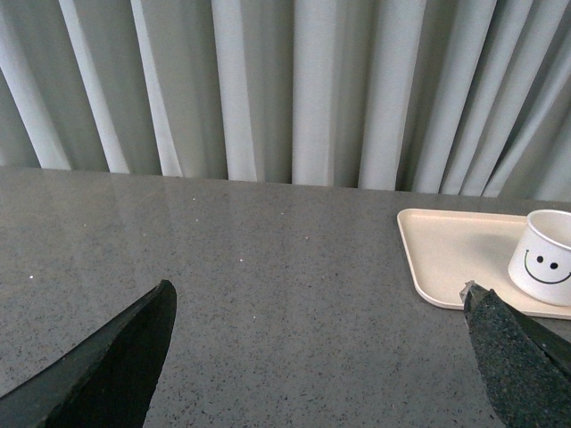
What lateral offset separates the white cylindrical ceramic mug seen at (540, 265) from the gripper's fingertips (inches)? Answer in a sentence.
Lining my fingers up with the white cylindrical ceramic mug seen at (540, 265) takes a sideways move of 11.5in right.
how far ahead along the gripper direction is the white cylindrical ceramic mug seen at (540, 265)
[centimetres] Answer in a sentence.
The white cylindrical ceramic mug seen at (540, 265) lies ahead of the gripper tips, along the gripper axis, by 25.4cm.
